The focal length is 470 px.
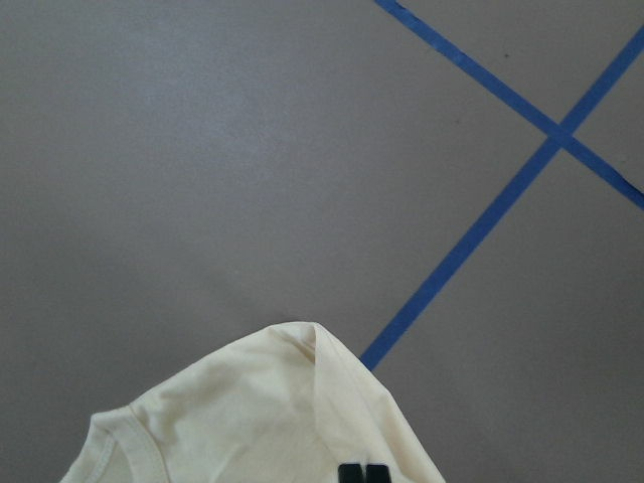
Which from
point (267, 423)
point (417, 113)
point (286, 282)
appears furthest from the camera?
point (417, 113)

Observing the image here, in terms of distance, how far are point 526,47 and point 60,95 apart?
29.7 cm

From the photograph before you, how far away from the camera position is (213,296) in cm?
26.5

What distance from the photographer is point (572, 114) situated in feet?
0.933

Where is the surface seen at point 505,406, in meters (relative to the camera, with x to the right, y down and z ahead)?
(0.099, 0.090, 0.253)

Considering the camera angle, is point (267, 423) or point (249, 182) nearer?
point (267, 423)

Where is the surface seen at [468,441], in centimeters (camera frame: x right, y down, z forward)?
(7.8, 10.8, 24.9)

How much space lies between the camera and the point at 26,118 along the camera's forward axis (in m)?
0.291

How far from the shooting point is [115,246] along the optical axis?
27.2 centimetres

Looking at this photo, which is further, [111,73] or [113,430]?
[111,73]

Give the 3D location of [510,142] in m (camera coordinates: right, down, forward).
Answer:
(0.114, -0.059, 0.282)

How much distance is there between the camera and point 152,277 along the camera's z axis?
0.268m

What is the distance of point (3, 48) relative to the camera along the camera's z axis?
0.992 feet

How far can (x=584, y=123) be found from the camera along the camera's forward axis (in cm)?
28.3

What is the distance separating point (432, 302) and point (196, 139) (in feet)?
0.564

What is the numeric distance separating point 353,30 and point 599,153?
0.169 meters

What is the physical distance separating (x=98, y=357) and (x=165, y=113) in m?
0.151

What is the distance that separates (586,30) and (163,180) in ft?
0.924

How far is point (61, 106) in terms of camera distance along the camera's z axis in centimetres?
29.3

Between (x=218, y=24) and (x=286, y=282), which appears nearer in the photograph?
(x=286, y=282)

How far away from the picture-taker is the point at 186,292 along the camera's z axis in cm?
26.6

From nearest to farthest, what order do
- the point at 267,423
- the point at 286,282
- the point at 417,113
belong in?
the point at 267,423, the point at 286,282, the point at 417,113

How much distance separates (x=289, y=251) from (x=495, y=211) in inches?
4.86
